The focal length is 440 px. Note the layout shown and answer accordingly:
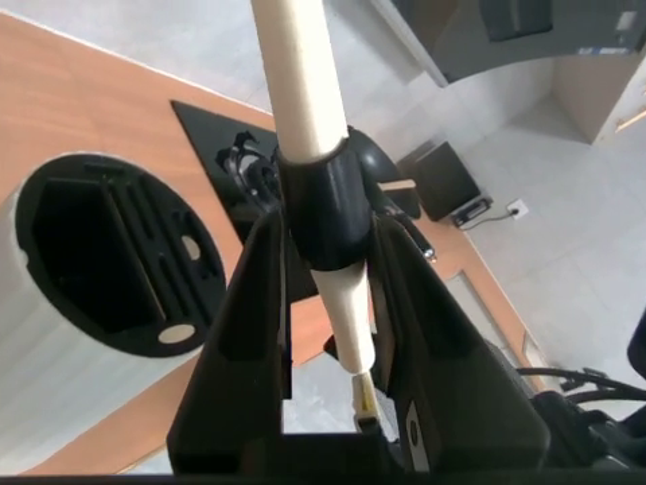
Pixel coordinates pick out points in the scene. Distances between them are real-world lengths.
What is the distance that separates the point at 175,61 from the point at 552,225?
58.94 inches

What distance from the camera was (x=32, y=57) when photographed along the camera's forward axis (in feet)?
1.853

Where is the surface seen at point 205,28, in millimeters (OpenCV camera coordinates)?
(-221, -398, 807)

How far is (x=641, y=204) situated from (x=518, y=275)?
0.473 m

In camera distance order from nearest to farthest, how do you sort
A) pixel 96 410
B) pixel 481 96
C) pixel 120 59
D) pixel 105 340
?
1. pixel 105 340
2. pixel 96 410
3. pixel 120 59
4. pixel 481 96

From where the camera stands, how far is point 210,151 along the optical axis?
2.679 feet

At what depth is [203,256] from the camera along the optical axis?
0.306m

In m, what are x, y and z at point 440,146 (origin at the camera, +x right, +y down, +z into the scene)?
(0.460, -0.379, 1.764)

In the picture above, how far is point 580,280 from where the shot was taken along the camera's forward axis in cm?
167.2

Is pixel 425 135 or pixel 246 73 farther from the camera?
pixel 425 135

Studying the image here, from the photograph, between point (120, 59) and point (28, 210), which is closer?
point (28, 210)

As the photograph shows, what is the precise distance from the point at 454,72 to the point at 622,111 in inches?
30.18

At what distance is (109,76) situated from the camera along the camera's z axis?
0.699 metres

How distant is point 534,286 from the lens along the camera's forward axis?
1.733 meters

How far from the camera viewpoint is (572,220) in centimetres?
172.0

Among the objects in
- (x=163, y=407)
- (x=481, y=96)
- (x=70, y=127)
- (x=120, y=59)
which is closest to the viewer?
(x=163, y=407)

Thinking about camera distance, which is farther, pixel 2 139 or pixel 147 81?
pixel 147 81

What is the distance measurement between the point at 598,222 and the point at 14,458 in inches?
74.08

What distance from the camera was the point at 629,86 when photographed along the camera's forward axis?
1.210m

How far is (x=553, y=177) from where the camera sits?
5.770 feet

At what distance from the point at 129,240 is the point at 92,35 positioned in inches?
24.10

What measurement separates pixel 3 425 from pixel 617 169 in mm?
1943

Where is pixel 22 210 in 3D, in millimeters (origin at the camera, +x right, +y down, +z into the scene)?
(-151, -16, 210)
